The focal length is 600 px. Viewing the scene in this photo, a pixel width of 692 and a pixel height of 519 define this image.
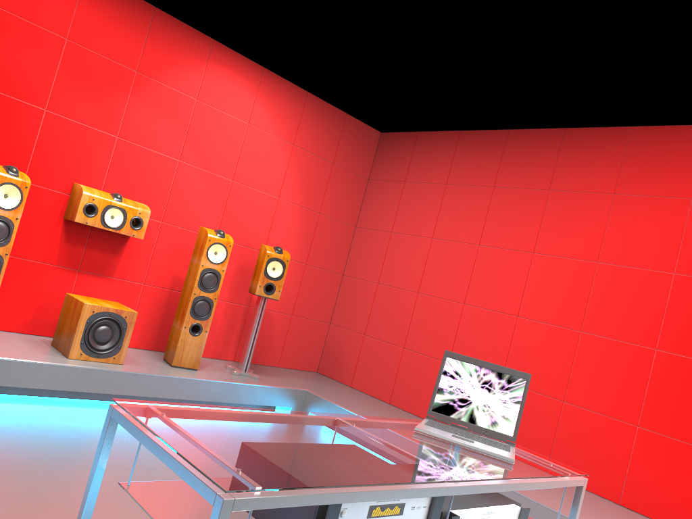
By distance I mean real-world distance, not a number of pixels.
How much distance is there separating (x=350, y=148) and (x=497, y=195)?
161cm

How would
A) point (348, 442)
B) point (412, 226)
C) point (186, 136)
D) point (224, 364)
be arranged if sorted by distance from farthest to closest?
point (412, 226) > point (224, 364) > point (186, 136) > point (348, 442)

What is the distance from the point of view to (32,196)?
13.2ft

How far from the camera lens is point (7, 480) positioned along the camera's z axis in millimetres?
2440

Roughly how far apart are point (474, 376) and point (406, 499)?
881mm

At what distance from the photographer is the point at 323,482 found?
128cm

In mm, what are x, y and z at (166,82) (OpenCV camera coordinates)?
(-1353, -1337, 4518)

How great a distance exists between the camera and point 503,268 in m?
4.72

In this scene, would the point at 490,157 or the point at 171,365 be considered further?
the point at 490,157

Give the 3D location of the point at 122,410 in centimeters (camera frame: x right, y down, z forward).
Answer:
(-55, 37, 146)

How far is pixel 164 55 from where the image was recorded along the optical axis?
4480 mm

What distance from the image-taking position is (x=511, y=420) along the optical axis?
2.23 m

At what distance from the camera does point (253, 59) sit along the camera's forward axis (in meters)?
5.00

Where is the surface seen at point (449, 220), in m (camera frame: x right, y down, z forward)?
(0.90, -0.34, 5.21)

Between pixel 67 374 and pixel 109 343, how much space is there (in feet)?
1.25

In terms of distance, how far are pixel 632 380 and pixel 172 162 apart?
11.9 feet

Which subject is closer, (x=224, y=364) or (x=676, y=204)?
(x=676, y=204)

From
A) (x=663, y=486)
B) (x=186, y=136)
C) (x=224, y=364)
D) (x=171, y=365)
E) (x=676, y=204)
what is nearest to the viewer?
(x=663, y=486)

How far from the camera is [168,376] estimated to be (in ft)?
13.1

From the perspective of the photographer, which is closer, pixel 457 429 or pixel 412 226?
pixel 457 429

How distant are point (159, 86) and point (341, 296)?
2588 mm

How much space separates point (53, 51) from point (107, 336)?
192 centimetres

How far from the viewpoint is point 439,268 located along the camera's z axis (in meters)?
5.16
